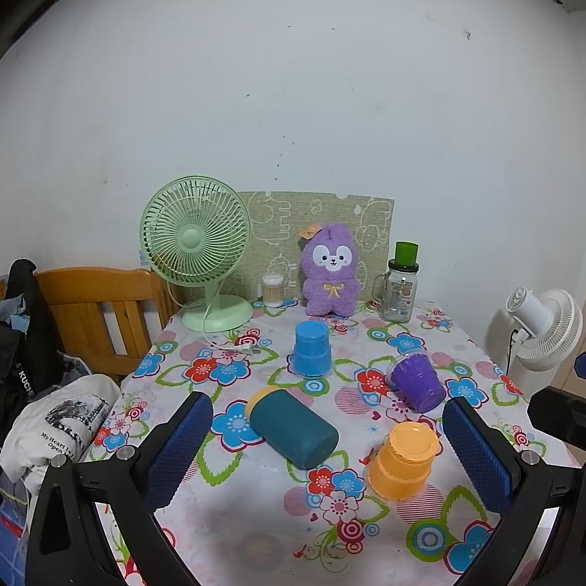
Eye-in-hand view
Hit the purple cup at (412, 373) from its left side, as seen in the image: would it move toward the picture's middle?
No.

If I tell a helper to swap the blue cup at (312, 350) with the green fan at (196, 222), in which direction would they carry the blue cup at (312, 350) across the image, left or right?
Left.

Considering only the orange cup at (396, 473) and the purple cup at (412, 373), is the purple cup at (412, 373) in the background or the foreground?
The background.

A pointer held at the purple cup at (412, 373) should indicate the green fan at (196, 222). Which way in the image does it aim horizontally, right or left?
Left.

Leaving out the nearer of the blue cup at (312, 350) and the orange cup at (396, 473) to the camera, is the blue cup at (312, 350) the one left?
Yes.

